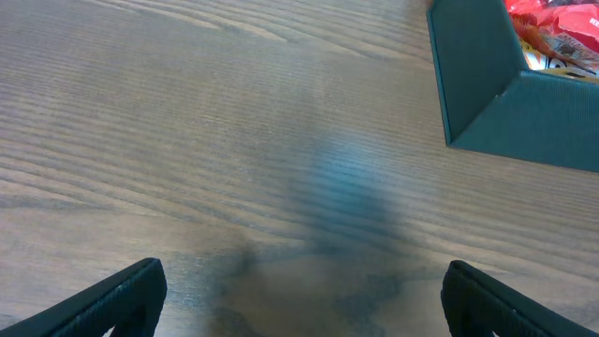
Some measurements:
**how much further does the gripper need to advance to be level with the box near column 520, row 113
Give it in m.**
0.121 m

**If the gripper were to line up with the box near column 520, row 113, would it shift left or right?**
Right

